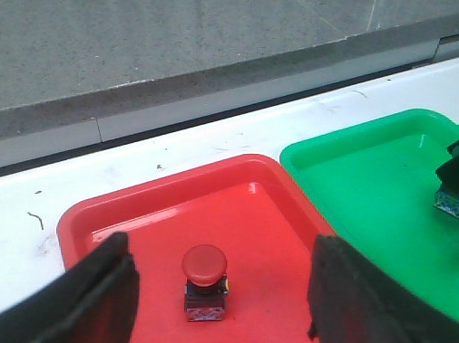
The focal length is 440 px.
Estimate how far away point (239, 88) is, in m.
0.64
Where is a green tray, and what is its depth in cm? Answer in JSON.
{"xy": [366, 174], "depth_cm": 57.2}
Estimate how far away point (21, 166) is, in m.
0.57
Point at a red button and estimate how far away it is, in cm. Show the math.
Pixel: (205, 260)
Edge pixels: (182, 265), (226, 265)
Span in pixels = 226 - 182 = 44 px
True span ≈ 3.7 cm
Depth = focal length · true span / span in pixels = 440 · 3.7 / 44 = 37.0 cm
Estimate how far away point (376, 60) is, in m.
0.73
